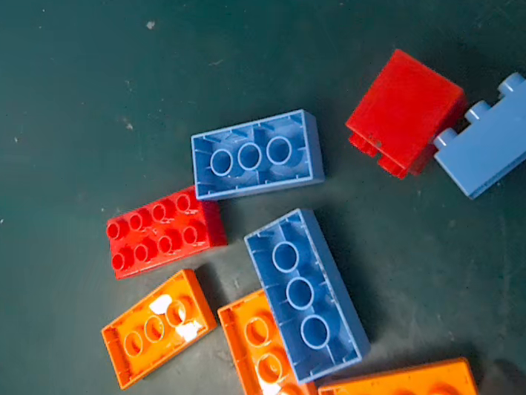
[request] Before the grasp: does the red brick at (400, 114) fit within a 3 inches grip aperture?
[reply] Yes.
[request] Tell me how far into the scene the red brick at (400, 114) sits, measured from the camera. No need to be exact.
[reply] 9 inches.
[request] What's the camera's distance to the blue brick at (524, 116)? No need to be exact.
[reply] 8 inches.
